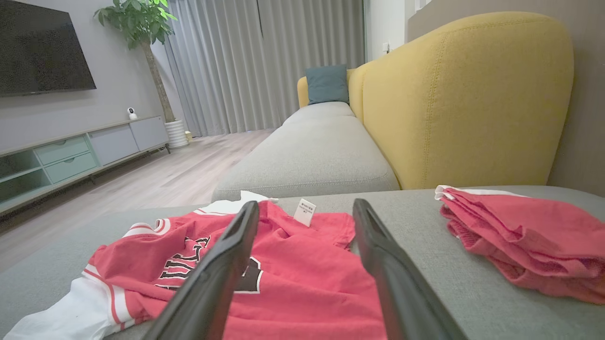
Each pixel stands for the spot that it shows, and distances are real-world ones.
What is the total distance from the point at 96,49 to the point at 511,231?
366.3 centimetres

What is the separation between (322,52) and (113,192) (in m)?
3.12

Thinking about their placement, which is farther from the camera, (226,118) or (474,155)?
(226,118)

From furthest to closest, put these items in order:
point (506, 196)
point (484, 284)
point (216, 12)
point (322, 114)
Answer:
point (216, 12) > point (322, 114) > point (506, 196) > point (484, 284)

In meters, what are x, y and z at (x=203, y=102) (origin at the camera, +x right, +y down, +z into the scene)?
(-1.627, -1.424, 3.809)

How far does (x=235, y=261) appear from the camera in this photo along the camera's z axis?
0.261 ft

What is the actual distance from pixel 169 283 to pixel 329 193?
43.5 cm

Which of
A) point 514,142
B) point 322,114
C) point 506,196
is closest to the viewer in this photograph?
point 506,196

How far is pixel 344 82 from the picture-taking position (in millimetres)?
2596

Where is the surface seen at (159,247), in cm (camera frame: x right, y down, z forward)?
(-18.6, 7.6, 30.1)

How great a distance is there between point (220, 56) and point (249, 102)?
78.0 centimetres

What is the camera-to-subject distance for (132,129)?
2.49m

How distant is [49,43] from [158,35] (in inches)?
48.71

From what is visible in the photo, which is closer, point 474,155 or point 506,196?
point 506,196

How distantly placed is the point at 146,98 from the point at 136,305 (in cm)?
371.9

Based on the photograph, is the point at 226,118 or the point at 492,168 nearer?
the point at 492,168

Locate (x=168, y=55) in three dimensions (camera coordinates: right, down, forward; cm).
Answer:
(-207.1, -206.6, 353.5)

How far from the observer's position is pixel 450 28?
463 mm

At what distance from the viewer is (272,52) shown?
343.4cm

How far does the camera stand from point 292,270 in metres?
0.27

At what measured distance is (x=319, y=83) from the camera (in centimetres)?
263.1

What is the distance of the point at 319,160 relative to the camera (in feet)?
2.36

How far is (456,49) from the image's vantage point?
442 millimetres
